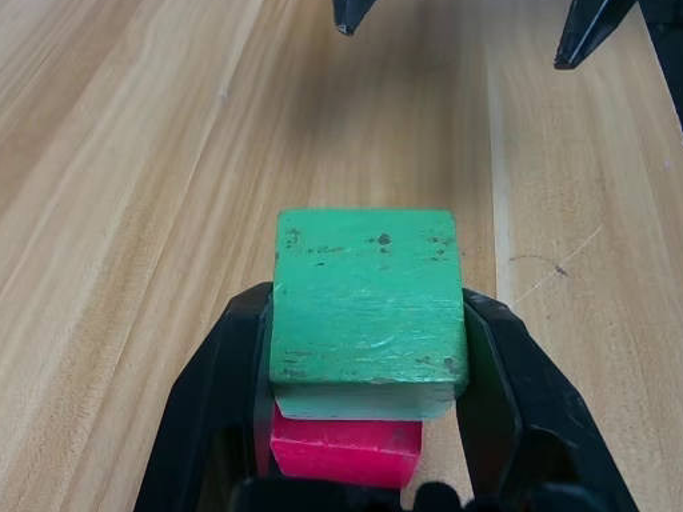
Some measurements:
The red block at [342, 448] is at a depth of 13.3 cm.
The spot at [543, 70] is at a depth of 29.1 cm.
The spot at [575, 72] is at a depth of 28.8 cm.
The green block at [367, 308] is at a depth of 10.7 cm.
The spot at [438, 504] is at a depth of 5.9 cm.
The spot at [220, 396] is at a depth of 8.0 cm.
